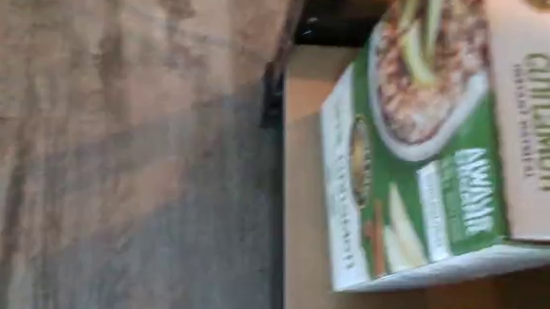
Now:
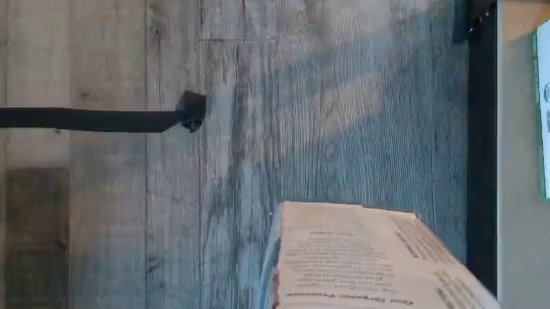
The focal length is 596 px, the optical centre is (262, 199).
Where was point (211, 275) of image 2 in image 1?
out of view
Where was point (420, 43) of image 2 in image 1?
[226, 127]
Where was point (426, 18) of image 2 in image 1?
[232, 101]
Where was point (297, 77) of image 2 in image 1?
[87, 159]
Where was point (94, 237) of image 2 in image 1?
out of view
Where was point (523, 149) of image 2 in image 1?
[312, 237]
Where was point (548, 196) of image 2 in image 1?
[335, 288]
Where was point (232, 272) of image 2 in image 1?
out of view
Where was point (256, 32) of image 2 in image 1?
[44, 110]
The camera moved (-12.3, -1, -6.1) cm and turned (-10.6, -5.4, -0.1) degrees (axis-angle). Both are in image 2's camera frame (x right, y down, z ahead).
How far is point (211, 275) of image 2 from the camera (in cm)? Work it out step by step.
In image 1: out of view, so can't triangulate
Depth: about 51.7 cm
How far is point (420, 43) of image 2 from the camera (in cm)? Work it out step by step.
In image 1: (226, 127)
Lens distortion: small
With the camera's turn undone = (226, 127) rotated by (10.6, 5.4, 0.1) degrees = (282, 11)
Shift in x = 282 - 420 = -138 px
Pixels from centre = 282 - 262 = 20 px
Depth = (focal length * move right - pixels from centre * move ahead) / shift = (596 * (-12.3) - 20 * (-6.1)) / (-138) = (-7330.8 - (-122)) / (-138) = -7208.8 / (-138) = 52.2 cm
